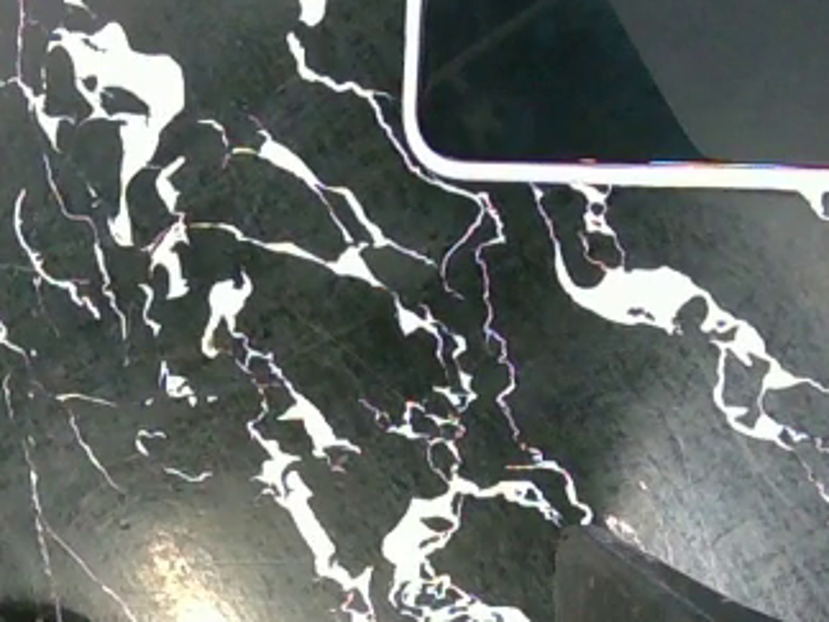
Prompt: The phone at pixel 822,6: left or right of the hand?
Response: Going by the photo, right.

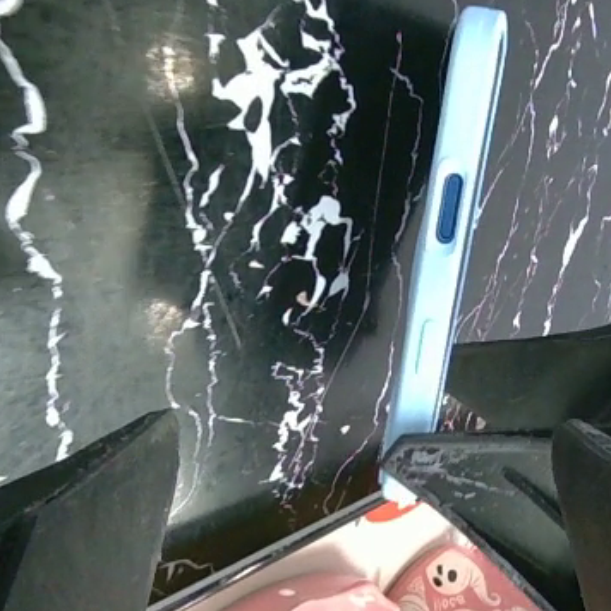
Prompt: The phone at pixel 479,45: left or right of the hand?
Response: Going by the photo, right.

